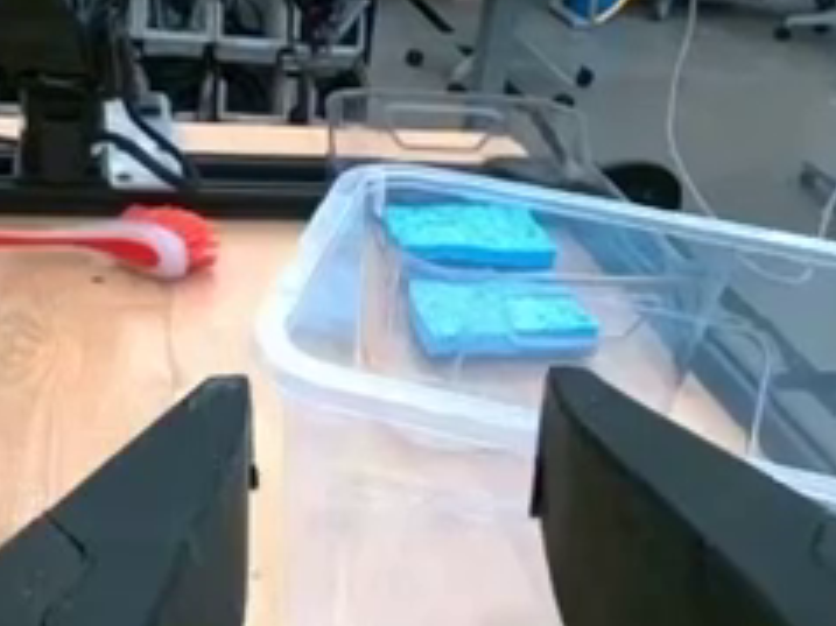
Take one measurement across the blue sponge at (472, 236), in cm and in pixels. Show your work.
Real size ≈ 6.9 cm
Opposite edges: (390, 236), (547, 236)
Apparent size = 547 - 390 = 157 px
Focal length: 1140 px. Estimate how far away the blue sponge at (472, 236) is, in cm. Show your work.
Depth = focal length · real size / apparent size = 1140 · 6.9 / 157 = 50.1 cm
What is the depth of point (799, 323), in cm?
47.6
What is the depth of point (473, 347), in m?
0.521
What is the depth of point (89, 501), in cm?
7.6
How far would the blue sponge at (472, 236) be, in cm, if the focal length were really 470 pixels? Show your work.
Depth = focal length · real size / apparent size = 470 · 6.9 / 157 = 20.7 cm
